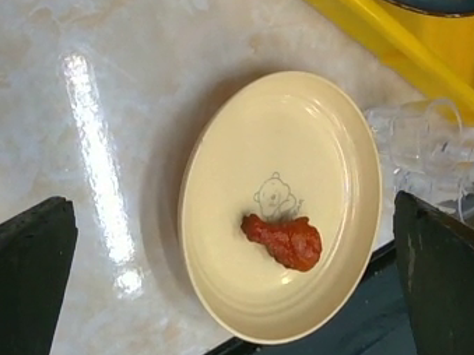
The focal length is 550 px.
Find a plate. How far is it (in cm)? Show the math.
Pixel: (287, 151)
Opposite edges: (280, 73), (280, 341)
Size in pixels = 341 - 73 = 268 px
True size: about 19.6 cm
Depth = focal length * true size / size in pixels = 550 * 19.6 / 268 = 40.2 cm
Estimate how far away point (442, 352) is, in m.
0.113
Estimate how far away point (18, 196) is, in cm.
30.8
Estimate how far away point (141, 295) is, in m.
0.359
